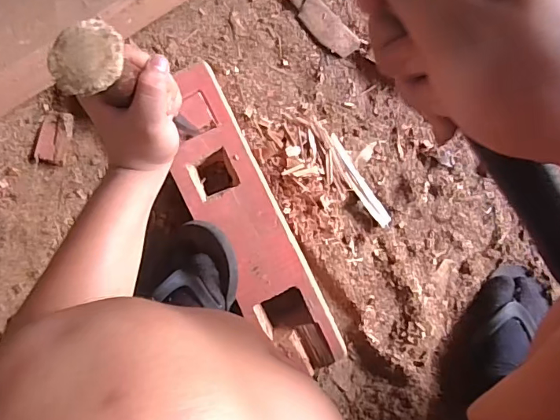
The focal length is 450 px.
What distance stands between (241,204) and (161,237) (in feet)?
0.38

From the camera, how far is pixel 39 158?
1.807ft

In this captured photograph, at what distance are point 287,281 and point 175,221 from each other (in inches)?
6.40

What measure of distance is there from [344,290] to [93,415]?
0.50 m

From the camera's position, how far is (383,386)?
2.083ft

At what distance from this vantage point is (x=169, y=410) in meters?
0.14

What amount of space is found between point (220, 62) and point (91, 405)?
50.6 cm

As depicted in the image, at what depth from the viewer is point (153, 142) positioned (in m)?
0.35

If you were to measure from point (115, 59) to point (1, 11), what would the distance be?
1.048 feet

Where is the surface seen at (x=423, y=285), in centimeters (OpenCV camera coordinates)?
(20.1, 10.6, 63.4)

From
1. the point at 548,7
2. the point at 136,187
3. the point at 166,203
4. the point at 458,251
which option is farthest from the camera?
the point at 458,251

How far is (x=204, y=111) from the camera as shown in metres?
0.54

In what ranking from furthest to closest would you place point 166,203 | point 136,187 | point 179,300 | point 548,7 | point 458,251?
1. point 458,251
2. point 166,203
3. point 179,300
4. point 136,187
5. point 548,7

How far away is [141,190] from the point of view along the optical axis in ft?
1.22

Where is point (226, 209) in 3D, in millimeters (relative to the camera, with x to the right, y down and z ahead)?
(-66, 0, 552)

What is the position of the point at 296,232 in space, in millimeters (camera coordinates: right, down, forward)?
(21, 30, 602)

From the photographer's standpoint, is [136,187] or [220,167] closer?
[136,187]

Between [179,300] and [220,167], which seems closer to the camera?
[179,300]

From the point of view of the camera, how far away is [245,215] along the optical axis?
0.56m

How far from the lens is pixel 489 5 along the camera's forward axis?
5.35 inches

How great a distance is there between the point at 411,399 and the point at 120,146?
50.4 centimetres

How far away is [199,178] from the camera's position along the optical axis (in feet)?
1.85
